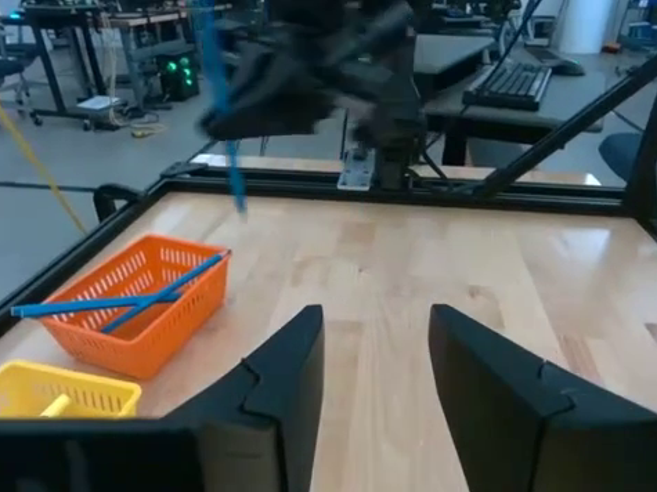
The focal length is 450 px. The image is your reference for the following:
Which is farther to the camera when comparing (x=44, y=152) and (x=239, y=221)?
(x=44, y=152)

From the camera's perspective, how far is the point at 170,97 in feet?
16.24

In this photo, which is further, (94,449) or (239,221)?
(239,221)

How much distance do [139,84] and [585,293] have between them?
4.90 metres

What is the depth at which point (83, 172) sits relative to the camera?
3207mm

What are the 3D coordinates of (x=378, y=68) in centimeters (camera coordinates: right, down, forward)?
(3.3, -11.7, 29.3)

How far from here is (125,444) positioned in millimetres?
35

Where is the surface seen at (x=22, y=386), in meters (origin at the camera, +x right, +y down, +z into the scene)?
(-0.226, 0.104, 0.333)

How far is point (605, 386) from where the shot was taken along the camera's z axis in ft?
1.22

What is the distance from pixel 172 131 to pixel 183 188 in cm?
356.2

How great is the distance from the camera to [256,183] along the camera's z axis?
727mm

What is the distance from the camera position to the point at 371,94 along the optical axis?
0.29 meters

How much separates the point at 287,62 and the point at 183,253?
25.3 cm

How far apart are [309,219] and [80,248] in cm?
29.7

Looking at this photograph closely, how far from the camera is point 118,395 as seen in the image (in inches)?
12.34

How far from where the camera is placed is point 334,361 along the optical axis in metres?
0.41

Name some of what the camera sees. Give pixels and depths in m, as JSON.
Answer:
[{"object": "orange tray", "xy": [156, 343], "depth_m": 0.380}]

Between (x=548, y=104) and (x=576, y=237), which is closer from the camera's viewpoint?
(x=576, y=237)
